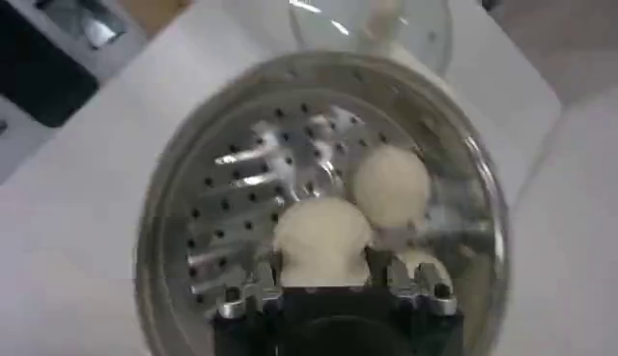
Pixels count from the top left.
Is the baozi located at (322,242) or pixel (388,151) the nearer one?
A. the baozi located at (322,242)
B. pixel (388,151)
A
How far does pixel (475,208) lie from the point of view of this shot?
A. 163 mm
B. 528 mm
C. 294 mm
C
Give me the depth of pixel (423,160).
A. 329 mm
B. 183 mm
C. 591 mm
A
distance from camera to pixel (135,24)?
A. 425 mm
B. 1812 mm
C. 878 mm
C
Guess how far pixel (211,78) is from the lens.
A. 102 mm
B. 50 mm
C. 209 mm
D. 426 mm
D
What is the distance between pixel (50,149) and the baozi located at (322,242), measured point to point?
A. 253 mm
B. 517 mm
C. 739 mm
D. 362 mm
D
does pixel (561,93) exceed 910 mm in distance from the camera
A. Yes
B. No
B
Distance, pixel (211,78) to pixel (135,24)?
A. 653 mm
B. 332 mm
A
